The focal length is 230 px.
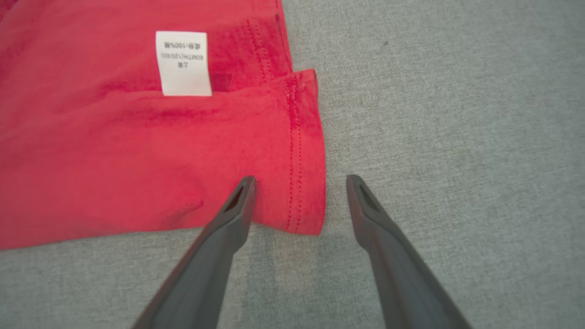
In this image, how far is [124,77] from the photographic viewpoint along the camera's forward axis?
14.1cm

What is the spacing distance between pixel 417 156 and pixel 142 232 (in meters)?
0.162

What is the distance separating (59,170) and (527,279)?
26.8cm

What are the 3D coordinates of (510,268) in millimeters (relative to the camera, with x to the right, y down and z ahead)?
(114, 55, 112)

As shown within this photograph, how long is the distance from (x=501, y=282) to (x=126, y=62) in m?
0.254

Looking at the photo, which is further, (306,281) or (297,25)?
(297,25)

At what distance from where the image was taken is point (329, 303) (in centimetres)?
11.5

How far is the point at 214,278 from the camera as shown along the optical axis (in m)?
0.065

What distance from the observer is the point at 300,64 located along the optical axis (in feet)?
0.480

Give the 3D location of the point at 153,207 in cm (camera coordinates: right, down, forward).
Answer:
(-7.5, 2.4, 12.2)

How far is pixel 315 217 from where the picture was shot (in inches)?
4.67

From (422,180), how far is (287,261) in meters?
0.086

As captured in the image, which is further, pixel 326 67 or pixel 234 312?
pixel 326 67

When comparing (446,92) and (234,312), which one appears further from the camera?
(446,92)

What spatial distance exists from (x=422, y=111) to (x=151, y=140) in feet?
0.528

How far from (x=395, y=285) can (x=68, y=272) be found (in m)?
0.170

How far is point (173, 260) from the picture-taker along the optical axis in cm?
12.1

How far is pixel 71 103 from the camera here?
0.141 meters

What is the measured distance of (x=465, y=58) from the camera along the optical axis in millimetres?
143

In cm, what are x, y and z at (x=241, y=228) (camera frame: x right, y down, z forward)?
(-1.9, 2.5, 8.5)

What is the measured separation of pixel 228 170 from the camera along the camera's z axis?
123 millimetres
